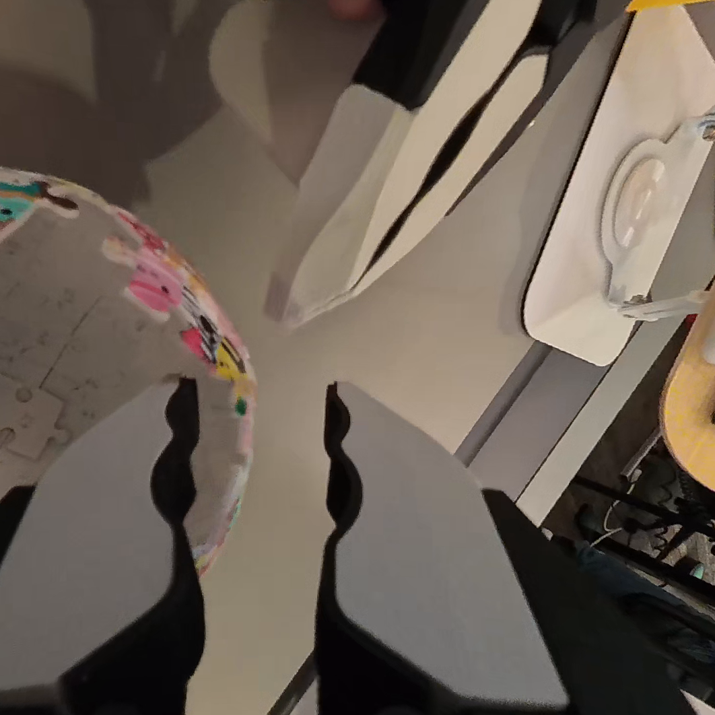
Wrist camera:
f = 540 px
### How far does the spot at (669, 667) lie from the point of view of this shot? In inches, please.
approximately 54.7 inches

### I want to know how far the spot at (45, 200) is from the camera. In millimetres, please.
approximately 105 millimetres

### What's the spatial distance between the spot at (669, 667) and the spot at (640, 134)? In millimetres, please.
approximately 1429 millimetres

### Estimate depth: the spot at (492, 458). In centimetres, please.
approximately 44.1 centimetres

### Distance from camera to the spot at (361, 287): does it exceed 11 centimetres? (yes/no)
yes

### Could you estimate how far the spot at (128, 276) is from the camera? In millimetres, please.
approximately 108 millimetres

